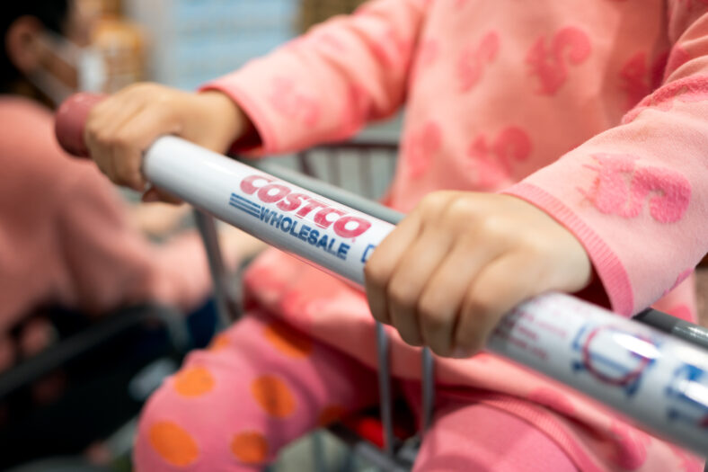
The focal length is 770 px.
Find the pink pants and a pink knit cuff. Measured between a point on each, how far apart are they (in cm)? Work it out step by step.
Pink pants: at (304, 398), depth: about 48.9 cm
Pink knit cuff: at (588, 242), depth: about 31.2 cm
Gap in the image plane: about 16.3 cm
Depth gap = 48.9 - 31.2 = 17.7 cm
Straight-line distance = sqrt(gap in the image plane^2 + depth gap^2) = sqrt(16.3^2 + 17.7^2) = 24.1 cm
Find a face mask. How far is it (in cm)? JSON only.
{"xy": [75, 60], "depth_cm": 90.8}
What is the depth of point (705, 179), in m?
0.33
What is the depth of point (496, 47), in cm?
48.3
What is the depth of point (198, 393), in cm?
47.4
